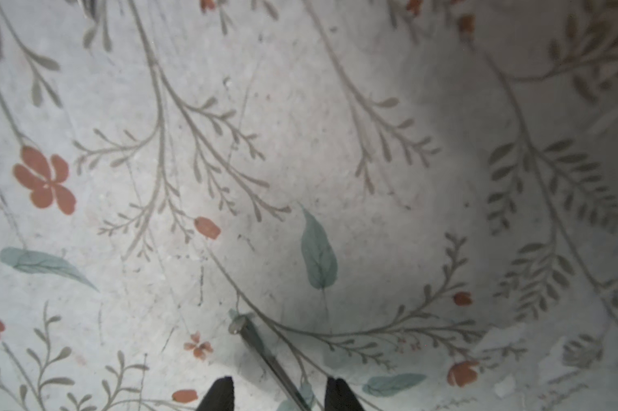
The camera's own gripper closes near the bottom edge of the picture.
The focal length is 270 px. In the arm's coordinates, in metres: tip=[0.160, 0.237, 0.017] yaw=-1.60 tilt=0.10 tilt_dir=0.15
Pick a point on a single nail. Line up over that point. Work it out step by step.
Single nail: pixel (271, 360)
Spot straight below the gripper: (285, 366)
Offset right in the image ~ -0.005 m
Offset up in the image ~ 0.003 m
Image right, in the arm's axes = (cos(yaw), sin(yaw)) = (cos(-1.60), sin(-1.60)) = (-0.029, -1.000)
Image up, in the arm's axes = (-sin(yaw), cos(yaw)) = (1.000, -0.029)
Move = offset right * image right + offset up * image up = -0.005 * (-0.029, -1.000) + 0.003 * (1.000, -0.029) = (0.003, 0.005) m
New position = tip + move = (0.160, 0.237) + (0.003, 0.005) = (0.163, 0.242) m
Length of the move = sqrt(0.003**2 + 0.005**2) = 0.006 m
Already lined up (within 0.02 m)? 0.006 < 0.02, so yes
